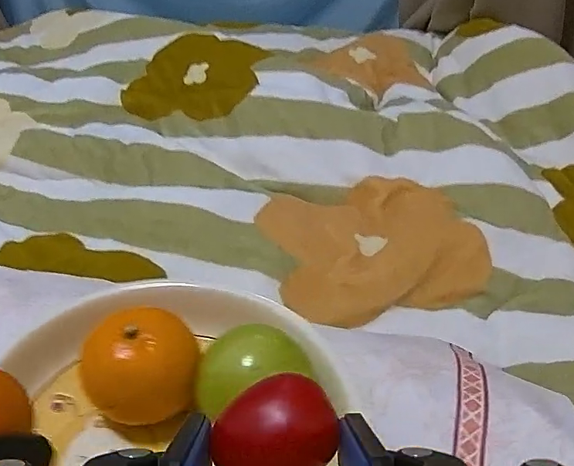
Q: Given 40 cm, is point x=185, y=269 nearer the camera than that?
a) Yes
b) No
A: b
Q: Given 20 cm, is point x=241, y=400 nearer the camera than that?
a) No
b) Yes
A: b
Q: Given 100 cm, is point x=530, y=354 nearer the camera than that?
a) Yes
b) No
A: a
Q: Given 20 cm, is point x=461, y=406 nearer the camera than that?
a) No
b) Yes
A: a
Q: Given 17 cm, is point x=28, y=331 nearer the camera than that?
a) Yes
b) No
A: b
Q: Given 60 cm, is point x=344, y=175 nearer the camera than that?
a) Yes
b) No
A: b
